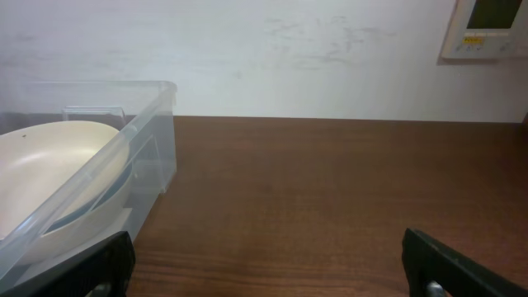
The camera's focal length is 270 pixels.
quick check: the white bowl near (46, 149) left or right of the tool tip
left
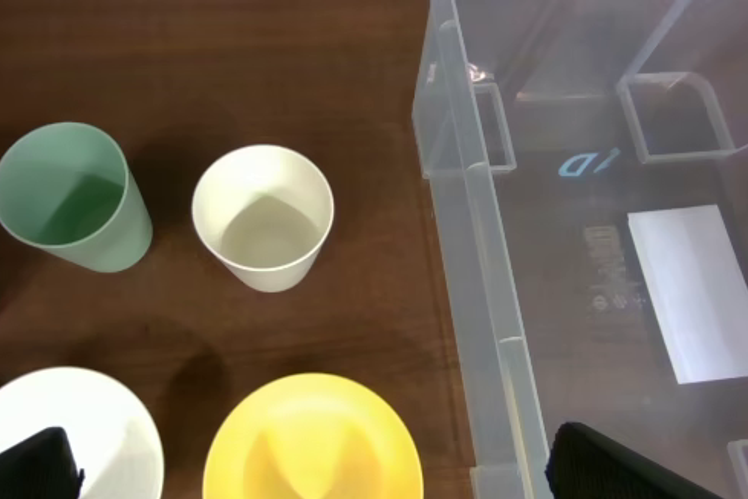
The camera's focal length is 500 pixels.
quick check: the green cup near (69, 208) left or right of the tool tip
left
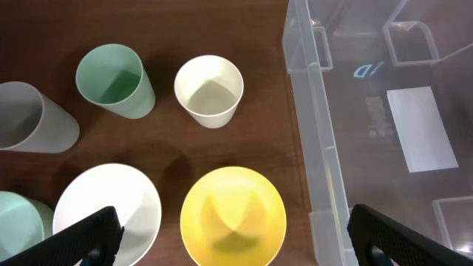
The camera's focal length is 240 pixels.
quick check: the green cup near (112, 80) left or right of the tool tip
left
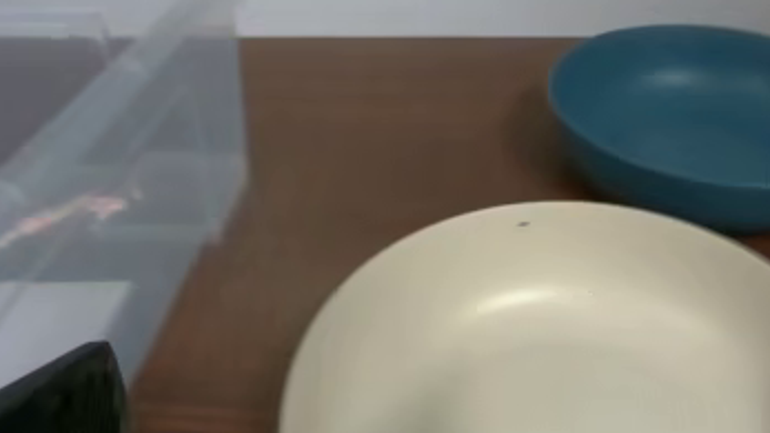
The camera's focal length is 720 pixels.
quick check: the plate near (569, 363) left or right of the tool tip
right
